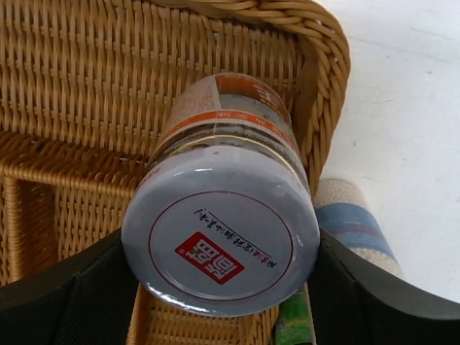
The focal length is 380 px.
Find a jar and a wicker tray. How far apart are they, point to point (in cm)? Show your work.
Jar: pixel (222, 237), depth: about 12.1 cm
Wicker tray: pixel (66, 50), depth: about 24.6 cm
Difference in the image plane: about 15.0 cm
Depth difference = 24.6 - 12.1 = 12.5 cm
Straight-line distance = sqrt(difference in the image plane^2 + depth difference^2) = sqrt(15.0^2 + 12.5^2) = 19.5 cm
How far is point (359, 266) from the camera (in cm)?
9.8
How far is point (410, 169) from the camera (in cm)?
29.0
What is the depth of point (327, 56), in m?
0.196
